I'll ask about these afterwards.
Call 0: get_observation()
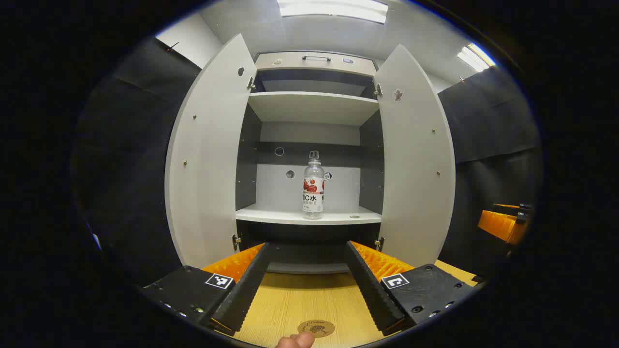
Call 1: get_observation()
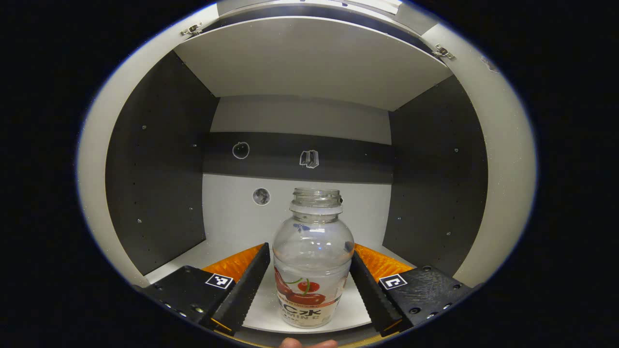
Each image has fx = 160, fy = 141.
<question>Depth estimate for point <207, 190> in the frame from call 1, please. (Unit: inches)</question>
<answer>about 11.8in</answer>
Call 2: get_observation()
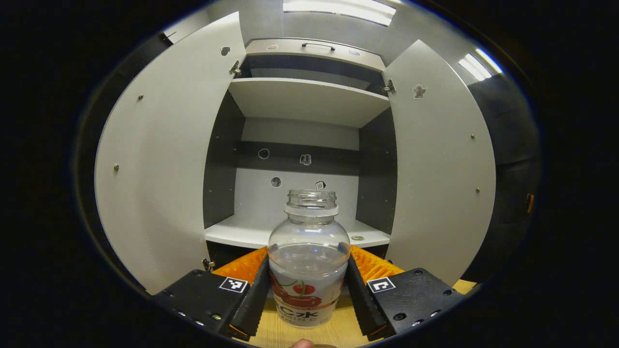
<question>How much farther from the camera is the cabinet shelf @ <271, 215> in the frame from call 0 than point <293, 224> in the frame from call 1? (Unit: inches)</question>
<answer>13.7in</answer>
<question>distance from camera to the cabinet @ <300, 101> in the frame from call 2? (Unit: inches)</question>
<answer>about 16.2in</answer>
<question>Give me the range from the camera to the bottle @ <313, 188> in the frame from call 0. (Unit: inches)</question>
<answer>about 16.5in</answer>
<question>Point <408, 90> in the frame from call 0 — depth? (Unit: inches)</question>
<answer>about 10.4in</answer>
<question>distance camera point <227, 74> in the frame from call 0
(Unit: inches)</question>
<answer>about 9.4in</answer>
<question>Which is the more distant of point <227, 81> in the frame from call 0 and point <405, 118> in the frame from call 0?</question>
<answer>point <405, 118> in the frame from call 0</answer>
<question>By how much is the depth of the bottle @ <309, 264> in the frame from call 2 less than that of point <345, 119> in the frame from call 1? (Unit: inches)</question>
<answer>9.9in</answer>
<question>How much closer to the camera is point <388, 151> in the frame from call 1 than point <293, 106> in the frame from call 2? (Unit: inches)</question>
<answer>4.0in</answer>
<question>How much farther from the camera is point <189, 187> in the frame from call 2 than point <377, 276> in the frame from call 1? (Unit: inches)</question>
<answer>5.1in</answer>
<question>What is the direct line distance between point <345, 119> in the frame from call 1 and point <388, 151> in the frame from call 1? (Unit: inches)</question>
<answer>about 5.4in</answer>
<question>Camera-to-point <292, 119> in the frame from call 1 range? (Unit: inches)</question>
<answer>about 12.5in</answer>
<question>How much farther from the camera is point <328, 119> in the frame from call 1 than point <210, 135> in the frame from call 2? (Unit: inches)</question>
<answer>2.3in</answer>
